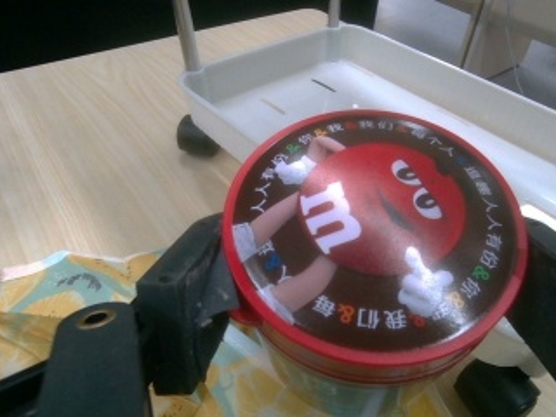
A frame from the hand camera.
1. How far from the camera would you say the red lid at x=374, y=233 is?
about 79 mm
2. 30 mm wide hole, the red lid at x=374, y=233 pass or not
no
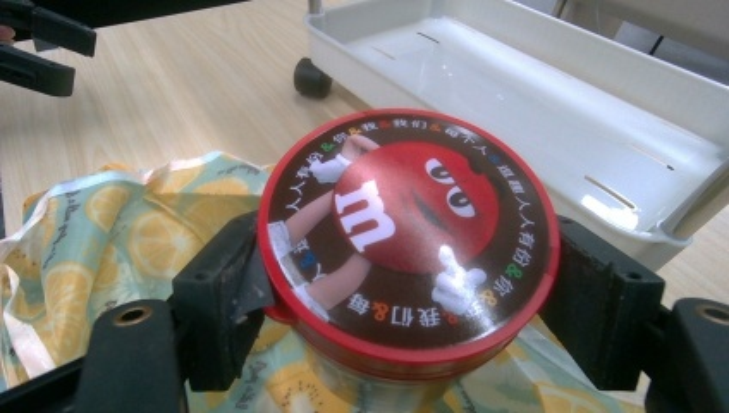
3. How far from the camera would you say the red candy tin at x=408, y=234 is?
about 78 mm
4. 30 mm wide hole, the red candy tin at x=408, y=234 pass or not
no
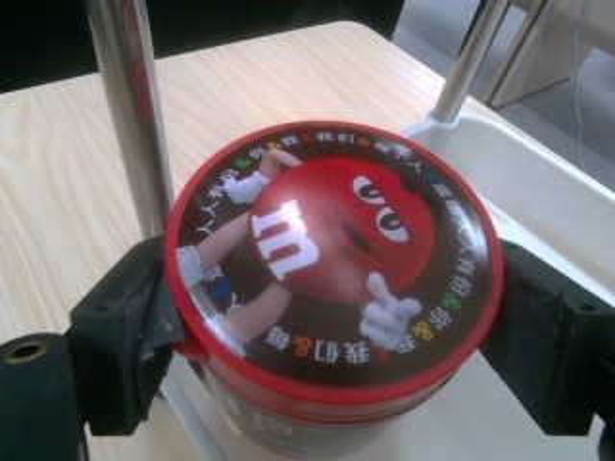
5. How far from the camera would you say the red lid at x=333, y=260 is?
about 78 mm
